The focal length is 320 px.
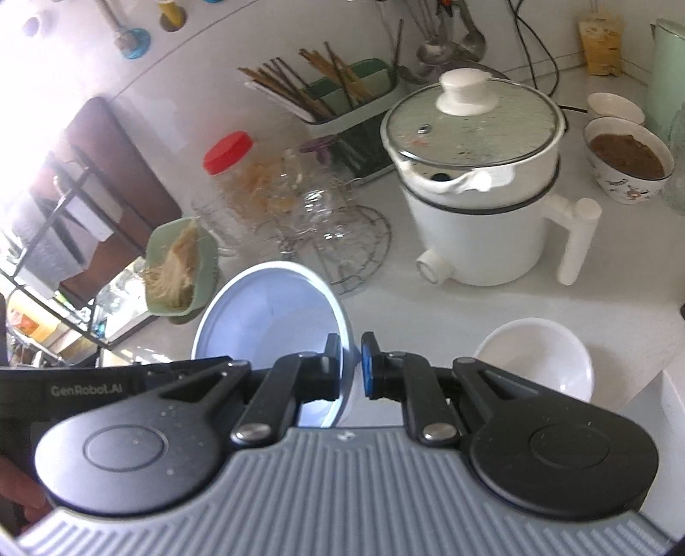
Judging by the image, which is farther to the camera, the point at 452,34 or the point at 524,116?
the point at 452,34

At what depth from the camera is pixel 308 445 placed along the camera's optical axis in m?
0.053

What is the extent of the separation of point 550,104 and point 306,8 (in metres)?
0.401

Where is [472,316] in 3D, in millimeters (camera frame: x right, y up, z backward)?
(141, -58, -337)

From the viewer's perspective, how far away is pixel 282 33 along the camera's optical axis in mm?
406

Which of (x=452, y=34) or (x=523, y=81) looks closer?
(x=452, y=34)

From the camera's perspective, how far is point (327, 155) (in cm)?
43.6

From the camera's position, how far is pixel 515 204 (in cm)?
23.9

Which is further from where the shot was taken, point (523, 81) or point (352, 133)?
point (523, 81)

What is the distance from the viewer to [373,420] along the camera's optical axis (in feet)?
1.011

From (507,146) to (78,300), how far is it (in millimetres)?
821

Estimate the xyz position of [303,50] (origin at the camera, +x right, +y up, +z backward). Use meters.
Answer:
(-0.065, 0.319, -0.391)

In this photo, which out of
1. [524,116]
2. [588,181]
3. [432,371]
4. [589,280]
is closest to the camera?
[432,371]

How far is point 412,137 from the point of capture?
256mm

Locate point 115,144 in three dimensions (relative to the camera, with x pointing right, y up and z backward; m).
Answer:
(-0.397, 0.207, -0.406)

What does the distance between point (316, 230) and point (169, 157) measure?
1.178 feet

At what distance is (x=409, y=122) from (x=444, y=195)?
0.078 meters

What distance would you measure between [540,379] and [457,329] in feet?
0.365

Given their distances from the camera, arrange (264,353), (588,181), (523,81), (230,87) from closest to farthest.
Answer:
(264,353) → (588,181) → (230,87) → (523,81)

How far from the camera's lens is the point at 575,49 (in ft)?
1.642

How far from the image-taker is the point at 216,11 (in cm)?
34.8

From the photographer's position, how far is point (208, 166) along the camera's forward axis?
46.9 cm

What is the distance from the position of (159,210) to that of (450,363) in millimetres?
524
